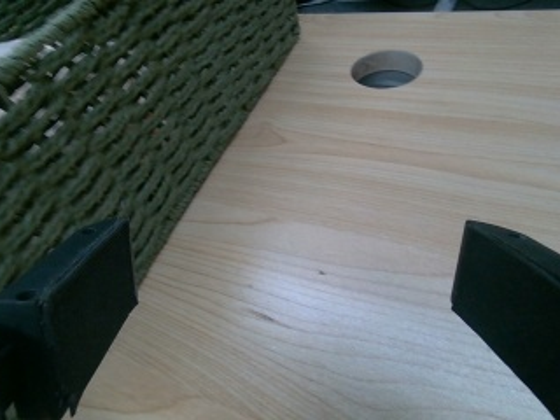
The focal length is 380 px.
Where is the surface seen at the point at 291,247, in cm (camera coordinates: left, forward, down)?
(-0.6, 19.9, 2.0)

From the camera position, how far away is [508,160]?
21.1 cm

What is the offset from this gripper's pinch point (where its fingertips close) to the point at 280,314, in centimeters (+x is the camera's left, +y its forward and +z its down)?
(0.3, 6.5, 4.2)

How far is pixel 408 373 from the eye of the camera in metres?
0.153

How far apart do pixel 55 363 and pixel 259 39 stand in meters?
0.250

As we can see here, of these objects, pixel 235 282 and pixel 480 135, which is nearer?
pixel 235 282

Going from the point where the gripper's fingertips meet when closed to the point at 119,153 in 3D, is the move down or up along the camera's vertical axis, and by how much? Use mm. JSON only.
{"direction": "up", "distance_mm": 32}

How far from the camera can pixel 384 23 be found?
322 mm

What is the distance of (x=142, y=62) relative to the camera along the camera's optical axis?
0.556 feet

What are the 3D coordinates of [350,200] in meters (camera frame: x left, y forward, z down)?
(-0.039, 0.212, -0.005)

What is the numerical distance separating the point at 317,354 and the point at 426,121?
0.519 feet

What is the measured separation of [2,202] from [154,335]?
3.63 inches

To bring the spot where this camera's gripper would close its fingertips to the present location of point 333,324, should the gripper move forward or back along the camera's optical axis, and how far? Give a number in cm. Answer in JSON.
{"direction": "forward", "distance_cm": 5.7}

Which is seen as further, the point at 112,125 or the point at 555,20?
the point at 555,20

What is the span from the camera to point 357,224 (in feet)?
0.660

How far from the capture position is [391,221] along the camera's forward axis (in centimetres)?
19.9

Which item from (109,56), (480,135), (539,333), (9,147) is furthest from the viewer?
(480,135)

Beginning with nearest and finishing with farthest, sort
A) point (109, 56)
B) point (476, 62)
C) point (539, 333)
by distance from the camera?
point (539, 333) → point (109, 56) → point (476, 62)

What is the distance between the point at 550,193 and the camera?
0.193 metres

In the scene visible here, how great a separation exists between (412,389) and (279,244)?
90mm

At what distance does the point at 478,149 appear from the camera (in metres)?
0.219

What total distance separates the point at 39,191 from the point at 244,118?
6.25 inches

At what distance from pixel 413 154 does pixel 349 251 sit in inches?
2.98

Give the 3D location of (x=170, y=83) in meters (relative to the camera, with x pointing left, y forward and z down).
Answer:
(0.056, 0.190, -0.064)

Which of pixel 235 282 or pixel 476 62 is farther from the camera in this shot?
pixel 476 62

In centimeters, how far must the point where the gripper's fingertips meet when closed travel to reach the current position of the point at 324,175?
12.0

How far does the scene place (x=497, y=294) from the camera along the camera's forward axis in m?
0.082
